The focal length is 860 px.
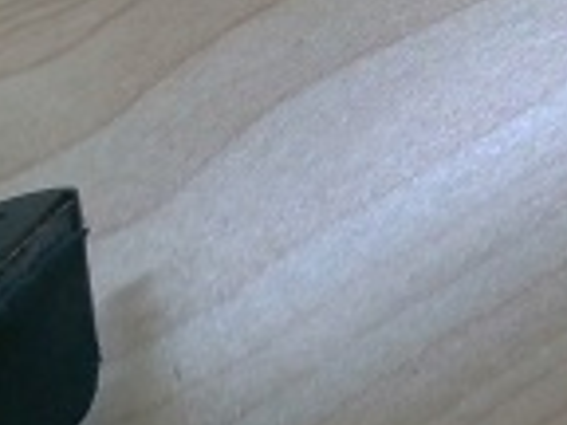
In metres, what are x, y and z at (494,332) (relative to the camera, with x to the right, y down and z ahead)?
(0.029, 0.016, 0.114)

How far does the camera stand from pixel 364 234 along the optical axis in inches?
4.69

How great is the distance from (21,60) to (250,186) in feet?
0.124

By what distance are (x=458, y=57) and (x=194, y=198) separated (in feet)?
0.143

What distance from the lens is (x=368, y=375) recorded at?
0.374 ft

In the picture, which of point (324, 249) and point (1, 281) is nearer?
point (1, 281)

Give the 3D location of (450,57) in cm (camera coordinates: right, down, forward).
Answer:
(2.5, -2.3, 12.5)

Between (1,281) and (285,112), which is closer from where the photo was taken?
(1,281)

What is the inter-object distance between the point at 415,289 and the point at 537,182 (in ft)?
0.077

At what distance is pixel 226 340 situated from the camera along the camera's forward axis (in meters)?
0.116

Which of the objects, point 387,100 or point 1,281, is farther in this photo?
point 387,100

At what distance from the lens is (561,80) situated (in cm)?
12.3

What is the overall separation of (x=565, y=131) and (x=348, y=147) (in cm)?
3.2

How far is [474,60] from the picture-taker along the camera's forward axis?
125 millimetres

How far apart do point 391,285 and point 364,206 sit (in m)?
0.012

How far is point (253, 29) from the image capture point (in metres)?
0.128

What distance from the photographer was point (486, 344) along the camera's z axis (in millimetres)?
114

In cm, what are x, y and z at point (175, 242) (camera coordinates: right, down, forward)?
(-1.4, 0.4, 12.0)

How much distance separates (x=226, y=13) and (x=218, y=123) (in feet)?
0.057

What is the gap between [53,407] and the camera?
9.0 cm

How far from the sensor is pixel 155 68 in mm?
127
